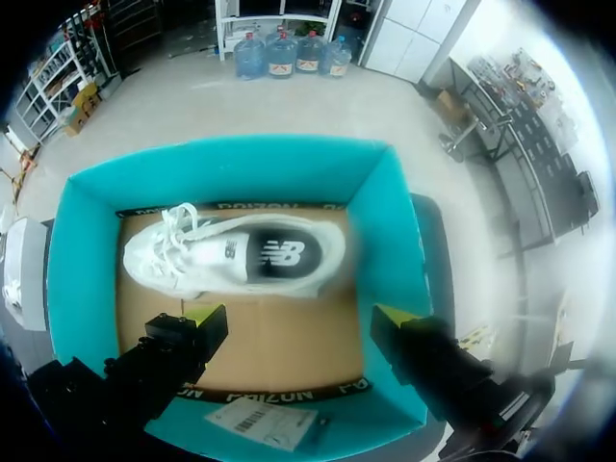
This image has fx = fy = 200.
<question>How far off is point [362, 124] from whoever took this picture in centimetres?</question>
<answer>144 cm</answer>
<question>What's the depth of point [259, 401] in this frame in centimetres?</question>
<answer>19 cm</answer>
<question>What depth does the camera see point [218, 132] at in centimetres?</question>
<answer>126 cm</answer>
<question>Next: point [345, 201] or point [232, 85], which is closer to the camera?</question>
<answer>Point [345, 201]</answer>
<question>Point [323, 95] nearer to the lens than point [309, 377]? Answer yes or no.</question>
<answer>No</answer>
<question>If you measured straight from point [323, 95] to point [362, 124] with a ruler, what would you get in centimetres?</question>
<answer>45 cm</answer>
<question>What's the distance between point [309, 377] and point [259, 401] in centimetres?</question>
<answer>8 cm</answer>
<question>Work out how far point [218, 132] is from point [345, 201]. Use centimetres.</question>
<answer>136 cm</answer>
